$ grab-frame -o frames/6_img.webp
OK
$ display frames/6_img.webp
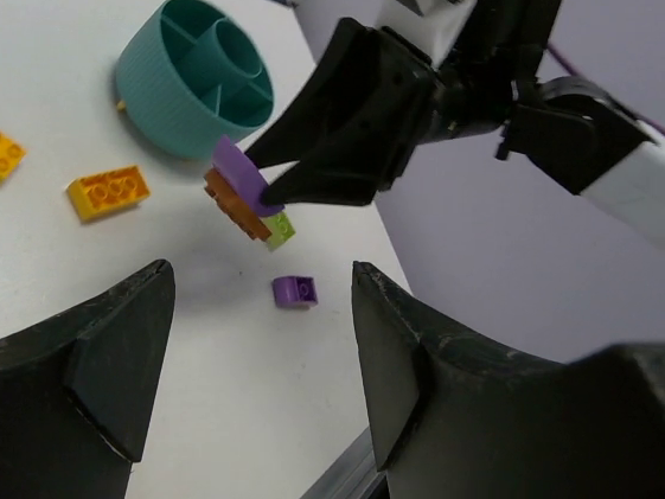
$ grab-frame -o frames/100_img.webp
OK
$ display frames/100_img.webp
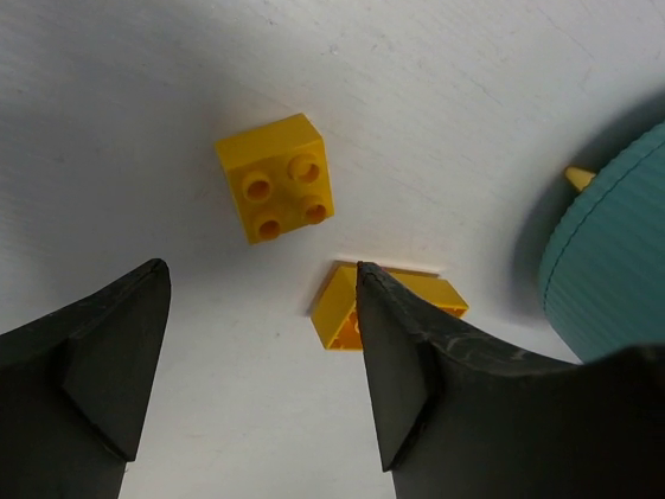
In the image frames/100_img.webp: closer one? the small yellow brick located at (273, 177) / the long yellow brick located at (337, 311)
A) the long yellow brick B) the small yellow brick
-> B
